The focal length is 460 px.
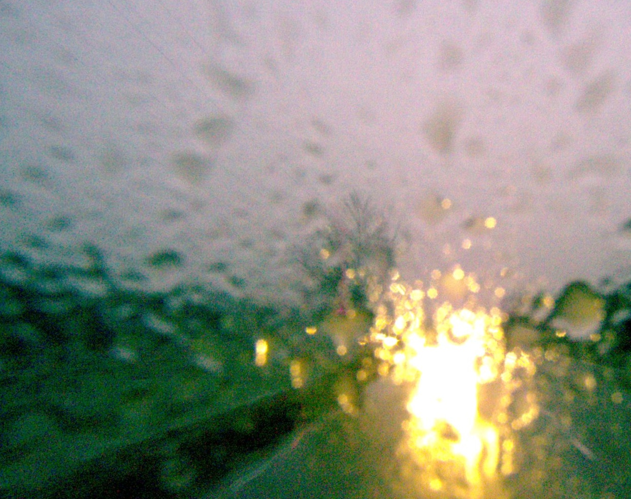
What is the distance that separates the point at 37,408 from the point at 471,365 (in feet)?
106

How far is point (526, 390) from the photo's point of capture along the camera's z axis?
10533 millimetres

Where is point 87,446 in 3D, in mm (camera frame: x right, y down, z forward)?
(-9631, 8841, 22926)

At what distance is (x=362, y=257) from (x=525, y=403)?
24.7 m

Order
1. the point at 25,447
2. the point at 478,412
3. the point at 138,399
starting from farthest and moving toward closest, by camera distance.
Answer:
the point at 138,399 → the point at 25,447 → the point at 478,412

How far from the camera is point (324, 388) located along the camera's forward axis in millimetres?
13121

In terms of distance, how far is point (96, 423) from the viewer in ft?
96.7

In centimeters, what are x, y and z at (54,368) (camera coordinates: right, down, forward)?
(-3485, 1737, 7602)

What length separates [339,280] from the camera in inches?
1145

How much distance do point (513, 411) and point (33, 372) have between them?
241ft

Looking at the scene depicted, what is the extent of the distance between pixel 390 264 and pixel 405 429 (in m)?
27.3

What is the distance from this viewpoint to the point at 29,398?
44221mm

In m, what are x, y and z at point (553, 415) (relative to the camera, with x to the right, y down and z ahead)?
(4.29, 2.95, 7.32)

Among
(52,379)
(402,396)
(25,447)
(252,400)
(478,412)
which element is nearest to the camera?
(478,412)

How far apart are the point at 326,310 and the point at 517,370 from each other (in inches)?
702

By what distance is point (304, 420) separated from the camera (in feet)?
28.4

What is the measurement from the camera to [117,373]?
214ft

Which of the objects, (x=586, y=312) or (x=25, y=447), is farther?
(x=586, y=312)

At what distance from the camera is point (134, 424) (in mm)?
28175

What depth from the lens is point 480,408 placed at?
28.1 ft

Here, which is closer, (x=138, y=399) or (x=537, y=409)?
(x=537, y=409)

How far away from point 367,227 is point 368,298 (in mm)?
4975

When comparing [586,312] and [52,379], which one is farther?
[52,379]
